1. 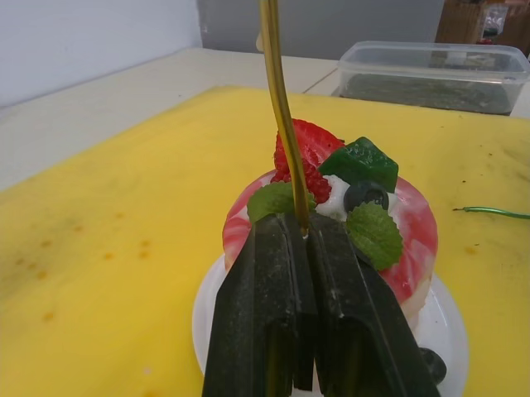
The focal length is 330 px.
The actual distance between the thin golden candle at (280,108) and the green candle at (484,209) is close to 194 millimetres.
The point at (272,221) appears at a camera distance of 86 millimetres.
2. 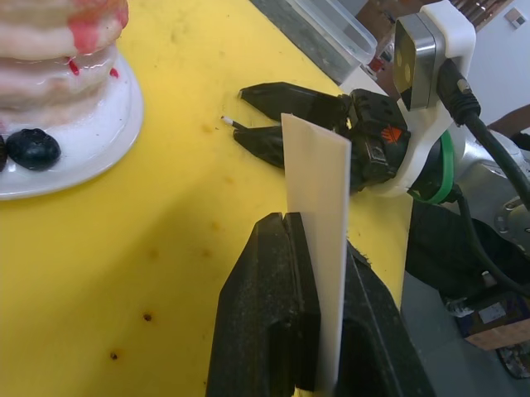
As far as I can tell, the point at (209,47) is 228 millimetres from the camera.
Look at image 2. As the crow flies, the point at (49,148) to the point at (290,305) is 89 millimetres.
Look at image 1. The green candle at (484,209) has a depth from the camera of 212 millimetres.
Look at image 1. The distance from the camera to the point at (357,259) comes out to 71 millimetres.
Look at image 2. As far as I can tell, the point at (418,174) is 202 millimetres from the camera.
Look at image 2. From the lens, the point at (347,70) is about 365 millimetres away.
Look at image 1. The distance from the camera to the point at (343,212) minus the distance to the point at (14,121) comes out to -304 millimetres.
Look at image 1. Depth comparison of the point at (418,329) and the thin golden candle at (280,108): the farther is the point at (418,329).
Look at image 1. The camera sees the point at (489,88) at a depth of 350 millimetres.
